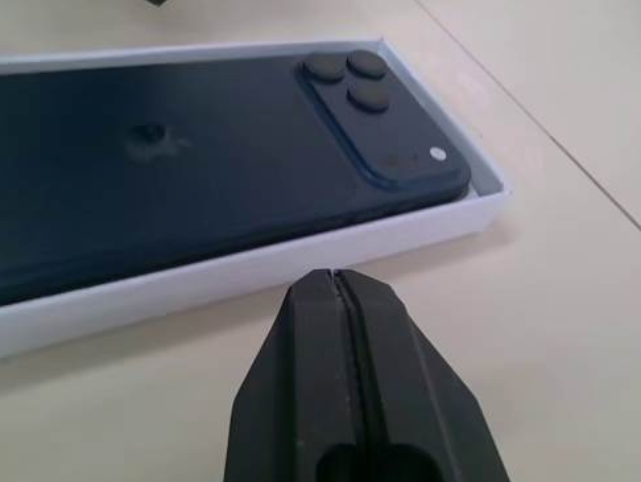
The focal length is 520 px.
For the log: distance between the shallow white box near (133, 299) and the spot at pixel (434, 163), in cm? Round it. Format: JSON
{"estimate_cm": 11}
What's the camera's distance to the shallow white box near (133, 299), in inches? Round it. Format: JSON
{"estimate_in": 5}
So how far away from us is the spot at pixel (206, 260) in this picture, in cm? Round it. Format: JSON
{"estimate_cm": 14}
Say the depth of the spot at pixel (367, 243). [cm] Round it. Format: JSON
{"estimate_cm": 17}
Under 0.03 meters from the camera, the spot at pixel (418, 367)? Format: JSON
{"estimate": false}
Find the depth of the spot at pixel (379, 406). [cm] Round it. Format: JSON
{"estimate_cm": 6}
